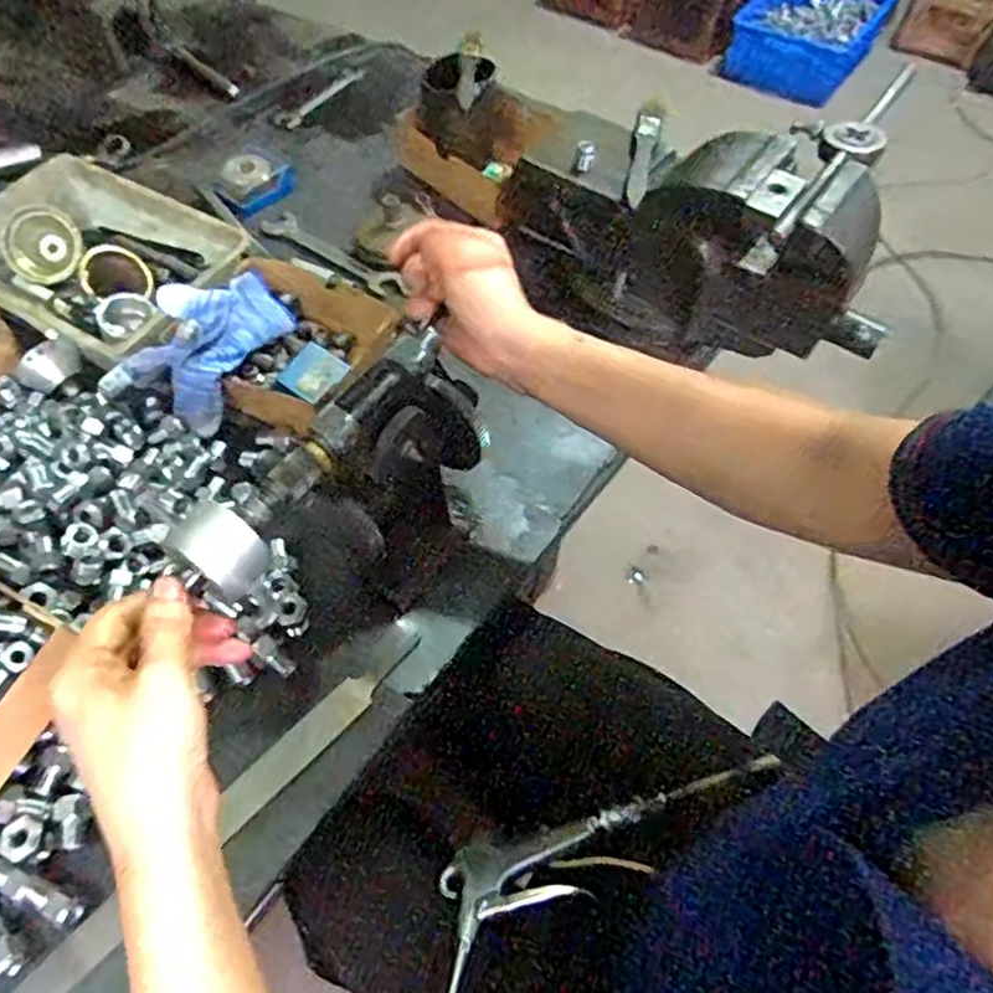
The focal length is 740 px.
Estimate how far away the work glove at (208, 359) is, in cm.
61.0
